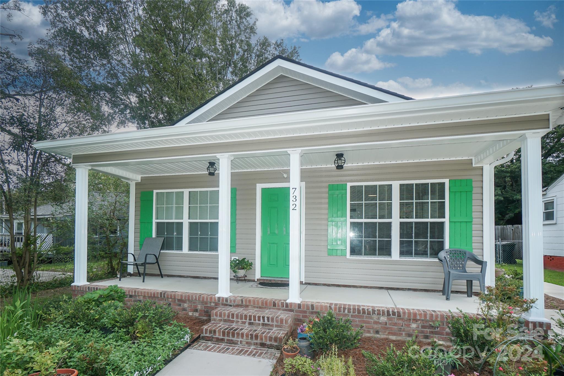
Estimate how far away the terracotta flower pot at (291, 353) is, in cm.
306.4
